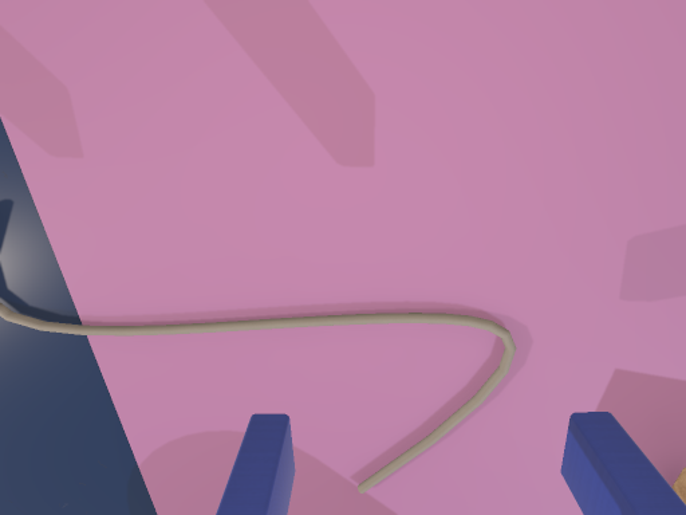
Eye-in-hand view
Question: The gripper should point straight at pixel (647, 51). How far must it move in each in-plane direction? Roughly is fine.
Answer: 57mm right and 90mm up

Question: How much lateral travel brings the tool tip in line with pixel (244, 392)? Roughly is fine.
Answer: 60mm left

Question: What is the current distance between the fingertips and pixel (91, 301)? Roughly is fine.
Answer: 125mm

Question: So how far away from us is pixel (647, 51) in this picture? Roughly is fine.
Answer: 108mm

